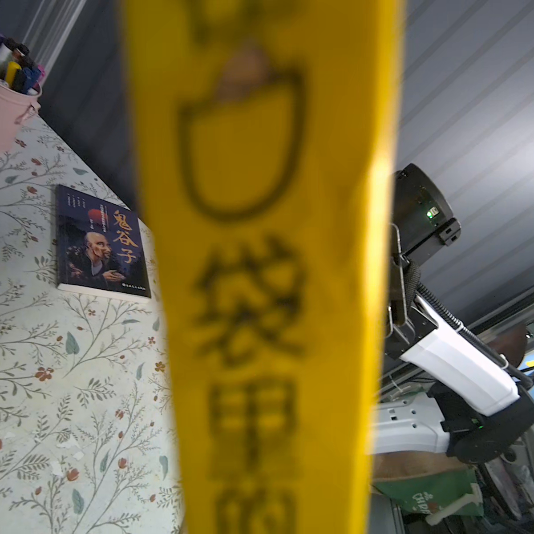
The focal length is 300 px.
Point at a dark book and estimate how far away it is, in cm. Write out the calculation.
Location: (99, 241)
Edge pixels: (57, 244), (142, 243)
Apparent span = sqrt((142 - 57)^2 + (244 - 243)^2) = 85 px
Real span: about 14.9 cm
Distance from the camera = focal length * real span / apparent span = 300 * 14.9 / 85 = 52.6 cm
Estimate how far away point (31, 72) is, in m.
0.45
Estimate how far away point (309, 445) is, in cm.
4.9
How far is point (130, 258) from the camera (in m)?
0.57
